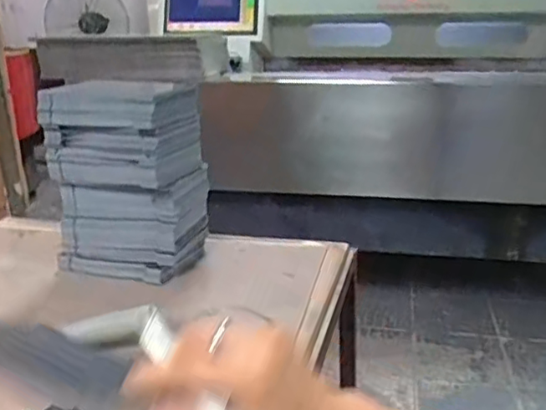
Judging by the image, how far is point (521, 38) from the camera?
1781mm

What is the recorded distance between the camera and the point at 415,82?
58.23 inches

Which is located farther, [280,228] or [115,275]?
[280,228]

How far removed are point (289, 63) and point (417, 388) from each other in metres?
1.27

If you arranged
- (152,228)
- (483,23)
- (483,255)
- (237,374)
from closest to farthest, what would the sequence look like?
1. (237,374)
2. (152,228)
3. (483,23)
4. (483,255)

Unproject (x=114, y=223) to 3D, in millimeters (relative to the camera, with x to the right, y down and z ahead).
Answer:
(-208, 25, 793)

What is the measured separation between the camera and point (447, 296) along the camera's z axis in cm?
204.5

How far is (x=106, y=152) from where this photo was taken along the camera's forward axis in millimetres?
761

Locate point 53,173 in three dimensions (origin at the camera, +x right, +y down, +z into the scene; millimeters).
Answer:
(-294, -42, 808)

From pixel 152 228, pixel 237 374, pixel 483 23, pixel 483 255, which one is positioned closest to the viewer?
pixel 237 374

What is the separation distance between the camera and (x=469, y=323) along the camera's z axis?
195.0 centimetres

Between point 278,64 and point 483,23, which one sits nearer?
point 483,23

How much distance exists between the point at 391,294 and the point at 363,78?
2.874 ft

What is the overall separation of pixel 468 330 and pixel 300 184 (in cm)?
73.0

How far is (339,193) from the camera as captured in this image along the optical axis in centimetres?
178.4

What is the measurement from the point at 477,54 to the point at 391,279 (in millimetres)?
790

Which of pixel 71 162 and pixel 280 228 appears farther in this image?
pixel 280 228

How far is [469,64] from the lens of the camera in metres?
1.74

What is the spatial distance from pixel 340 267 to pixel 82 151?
0.38m

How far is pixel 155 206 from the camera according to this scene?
771 millimetres

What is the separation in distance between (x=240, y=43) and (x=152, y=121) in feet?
5.21

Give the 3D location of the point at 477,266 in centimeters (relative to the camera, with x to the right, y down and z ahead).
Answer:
(63.4, 19.1, 182.6)

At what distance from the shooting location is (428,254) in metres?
1.84
